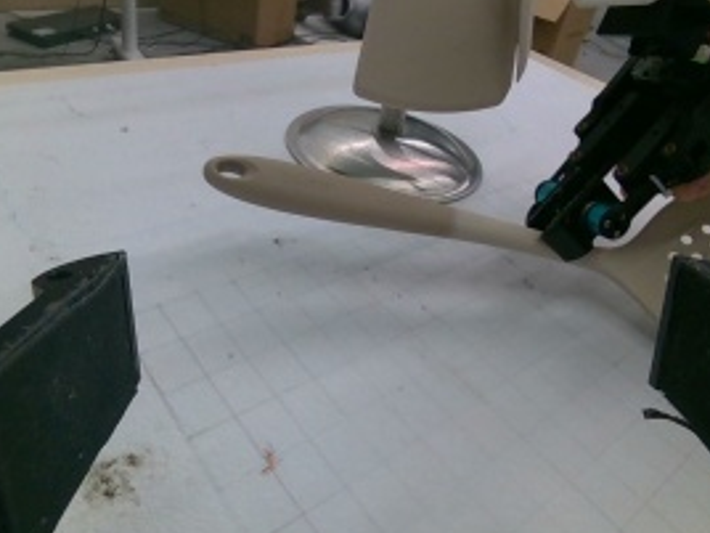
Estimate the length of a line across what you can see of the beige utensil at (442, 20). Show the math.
Physical span ≈ 8.5 cm
Edges: (371, 14), (516, 27)
Span in pixels = sqrt((516 - 371)^2 + (27 - 14)^2) = 146 px
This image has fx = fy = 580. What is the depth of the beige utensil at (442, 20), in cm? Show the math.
Distance = focal length * physical span / span in pixels = 580 * 8.5 / 146 = 33.8 cm
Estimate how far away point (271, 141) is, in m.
0.422
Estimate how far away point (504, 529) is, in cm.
21.1
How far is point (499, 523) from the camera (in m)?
0.213
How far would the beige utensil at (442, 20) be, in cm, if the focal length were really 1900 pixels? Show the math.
Distance = focal length * physical span / span in pixels = 1900 * 8.5 / 146 = 110.6 cm
